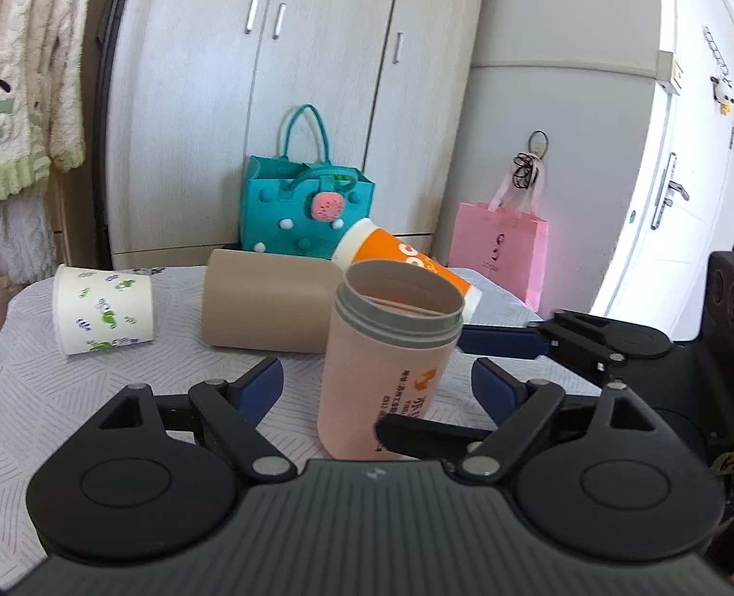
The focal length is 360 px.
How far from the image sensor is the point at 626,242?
2.258 feet

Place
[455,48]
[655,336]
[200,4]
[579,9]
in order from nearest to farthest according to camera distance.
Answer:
[655,336]
[200,4]
[579,9]
[455,48]

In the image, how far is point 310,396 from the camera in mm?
244

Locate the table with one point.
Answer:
(59, 381)

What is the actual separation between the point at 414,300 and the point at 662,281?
1211 mm

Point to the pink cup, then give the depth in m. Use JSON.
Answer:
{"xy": [388, 367], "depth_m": 0.148}

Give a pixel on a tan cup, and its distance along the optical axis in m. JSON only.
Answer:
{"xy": [269, 307], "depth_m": 0.247}

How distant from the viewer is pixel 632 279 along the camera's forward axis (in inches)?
30.69

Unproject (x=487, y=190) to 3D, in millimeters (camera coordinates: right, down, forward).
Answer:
(381, -337, 1051)

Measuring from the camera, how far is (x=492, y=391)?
0.421 feet

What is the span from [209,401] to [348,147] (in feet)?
3.135

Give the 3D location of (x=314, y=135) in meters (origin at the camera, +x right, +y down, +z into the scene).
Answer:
(-0.139, -0.423, 0.858)

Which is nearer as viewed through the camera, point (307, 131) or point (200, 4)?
point (200, 4)

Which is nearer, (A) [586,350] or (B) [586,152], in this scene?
(A) [586,350]

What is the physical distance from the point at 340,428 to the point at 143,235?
82.2cm

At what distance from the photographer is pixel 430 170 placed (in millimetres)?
1120

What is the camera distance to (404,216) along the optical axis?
1162mm

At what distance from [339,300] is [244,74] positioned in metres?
0.800

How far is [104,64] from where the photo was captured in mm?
517

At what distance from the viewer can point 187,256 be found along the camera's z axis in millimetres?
847

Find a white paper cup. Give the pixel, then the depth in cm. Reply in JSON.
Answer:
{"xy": [104, 309], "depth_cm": 20.4}
